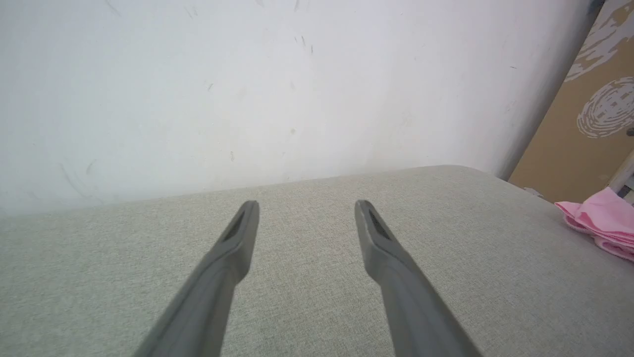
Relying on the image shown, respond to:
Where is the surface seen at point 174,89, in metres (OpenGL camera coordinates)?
(-0.229, 0.162, -0.386)

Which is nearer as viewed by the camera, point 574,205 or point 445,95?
point 574,205

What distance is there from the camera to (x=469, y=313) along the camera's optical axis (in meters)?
0.207

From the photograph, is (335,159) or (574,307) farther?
(335,159)

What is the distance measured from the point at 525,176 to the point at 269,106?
37.79 inches

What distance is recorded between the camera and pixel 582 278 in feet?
0.876

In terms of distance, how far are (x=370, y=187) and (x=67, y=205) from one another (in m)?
0.522

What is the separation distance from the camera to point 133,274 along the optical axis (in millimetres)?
203

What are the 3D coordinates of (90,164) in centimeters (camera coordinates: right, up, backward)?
(-37.5, 4.3, -39.1)

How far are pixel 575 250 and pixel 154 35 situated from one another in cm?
66.4

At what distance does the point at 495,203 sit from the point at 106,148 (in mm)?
653

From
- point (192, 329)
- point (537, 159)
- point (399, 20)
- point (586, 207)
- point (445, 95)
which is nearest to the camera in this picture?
point (192, 329)

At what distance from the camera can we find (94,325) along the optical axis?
6.38 inches

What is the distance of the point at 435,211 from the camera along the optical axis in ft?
1.149

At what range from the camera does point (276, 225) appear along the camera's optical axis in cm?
28.4

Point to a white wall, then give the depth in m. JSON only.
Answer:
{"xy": [246, 74], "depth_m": 0.417}

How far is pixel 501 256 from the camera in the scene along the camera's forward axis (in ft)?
0.915

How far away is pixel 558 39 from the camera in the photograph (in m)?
0.688
